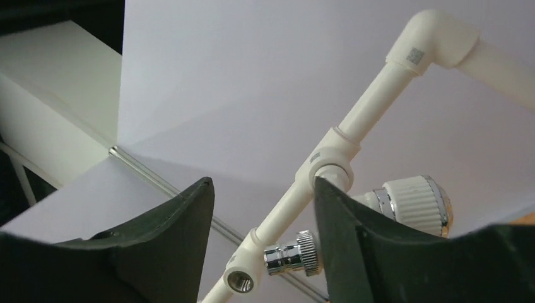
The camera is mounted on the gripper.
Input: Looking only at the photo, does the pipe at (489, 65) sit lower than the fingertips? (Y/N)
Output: N
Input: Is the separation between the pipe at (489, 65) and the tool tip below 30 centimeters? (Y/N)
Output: Y
